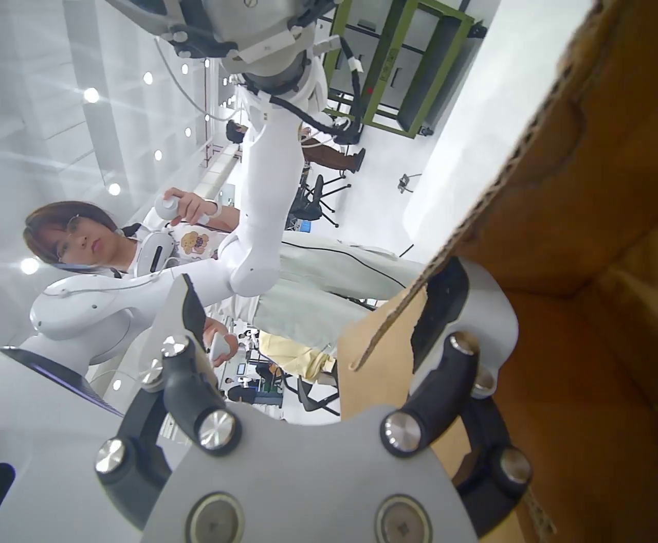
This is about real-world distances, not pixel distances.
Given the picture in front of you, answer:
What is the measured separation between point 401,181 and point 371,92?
2.199 ft

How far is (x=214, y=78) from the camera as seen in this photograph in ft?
17.154

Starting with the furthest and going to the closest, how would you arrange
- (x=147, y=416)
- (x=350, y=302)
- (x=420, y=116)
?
1. (x=420, y=116)
2. (x=350, y=302)
3. (x=147, y=416)

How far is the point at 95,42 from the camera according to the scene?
316.8 cm

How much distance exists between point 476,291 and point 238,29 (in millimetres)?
198

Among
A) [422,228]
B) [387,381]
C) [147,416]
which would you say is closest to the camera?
[147,416]

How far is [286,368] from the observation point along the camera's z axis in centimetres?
132.0

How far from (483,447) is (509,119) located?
0.397m

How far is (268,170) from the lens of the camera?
30.3 cm

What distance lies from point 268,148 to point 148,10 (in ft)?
0.568

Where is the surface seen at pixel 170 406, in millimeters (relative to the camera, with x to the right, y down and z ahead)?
(-41, 39, 64)

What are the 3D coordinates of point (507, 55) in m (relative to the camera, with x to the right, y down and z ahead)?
(0.263, -0.290, 0.310)

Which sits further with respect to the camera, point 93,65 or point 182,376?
point 93,65

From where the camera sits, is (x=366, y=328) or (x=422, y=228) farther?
(x=422, y=228)

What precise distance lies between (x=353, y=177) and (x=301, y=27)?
2.877 metres

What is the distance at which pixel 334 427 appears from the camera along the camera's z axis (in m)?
0.058

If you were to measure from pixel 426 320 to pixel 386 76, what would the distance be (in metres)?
1.587

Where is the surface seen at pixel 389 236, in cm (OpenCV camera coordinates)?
(51.9, -19.3, 185.5)

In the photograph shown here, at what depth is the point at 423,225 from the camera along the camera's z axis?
0.475 meters

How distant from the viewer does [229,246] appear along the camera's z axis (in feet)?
1.440

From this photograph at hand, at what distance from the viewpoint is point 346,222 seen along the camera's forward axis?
9.271ft

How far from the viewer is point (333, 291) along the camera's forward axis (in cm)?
78.0

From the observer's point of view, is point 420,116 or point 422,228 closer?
point 422,228
